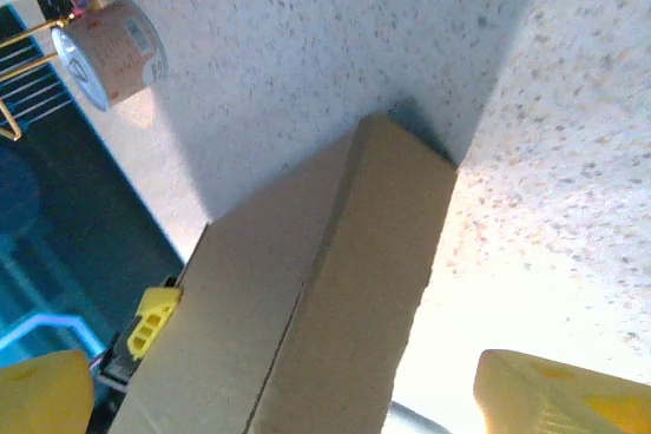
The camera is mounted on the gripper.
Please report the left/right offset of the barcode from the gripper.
Left by 0.12 m
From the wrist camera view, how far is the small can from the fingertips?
0.33 m
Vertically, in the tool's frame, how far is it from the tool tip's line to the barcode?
Up by 0.04 m
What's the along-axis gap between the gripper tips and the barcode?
0.32 m
